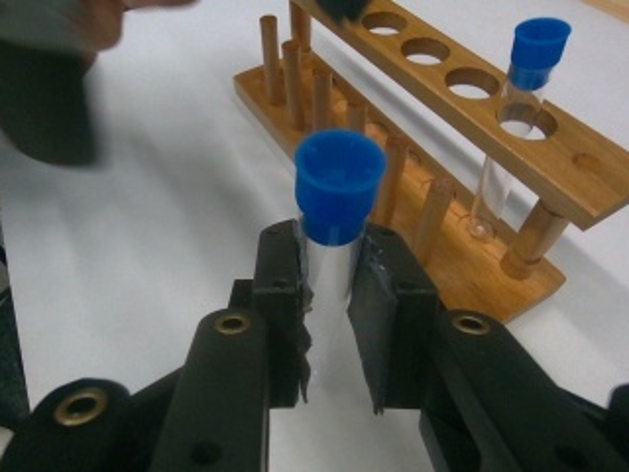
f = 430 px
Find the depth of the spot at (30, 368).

Depth: 19.9 cm.

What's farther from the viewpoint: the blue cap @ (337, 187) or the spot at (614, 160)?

The more distant is the spot at (614, 160).

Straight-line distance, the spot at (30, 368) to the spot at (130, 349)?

Roughly 4.9 cm.

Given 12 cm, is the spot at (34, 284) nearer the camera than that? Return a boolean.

False

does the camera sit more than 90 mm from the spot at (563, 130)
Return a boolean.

True

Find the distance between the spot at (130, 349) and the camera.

It's 20.6 cm away.

